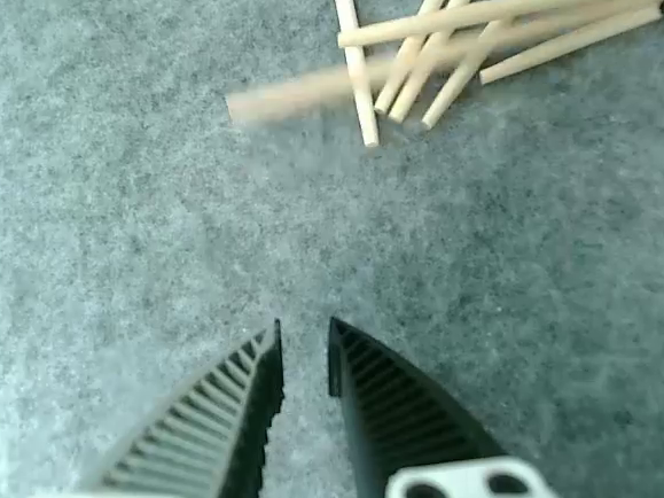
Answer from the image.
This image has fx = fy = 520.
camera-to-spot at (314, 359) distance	13.2cm.
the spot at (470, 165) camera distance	13.1cm.
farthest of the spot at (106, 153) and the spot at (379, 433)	The spot at (106, 153).
